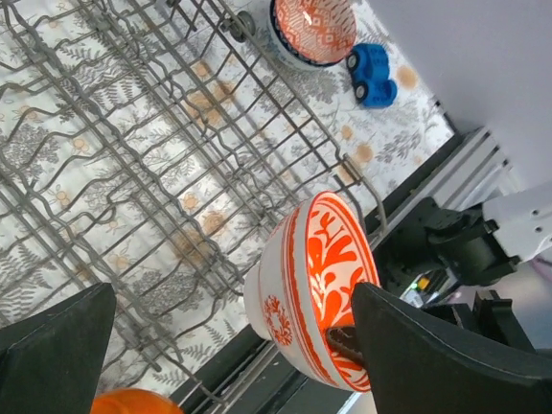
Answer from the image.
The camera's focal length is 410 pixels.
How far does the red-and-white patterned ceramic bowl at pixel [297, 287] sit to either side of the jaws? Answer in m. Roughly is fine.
0.03 meters to the right, approximately.
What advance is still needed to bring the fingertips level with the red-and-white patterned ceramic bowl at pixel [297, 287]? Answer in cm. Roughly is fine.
About 3 centimeters, forward only.
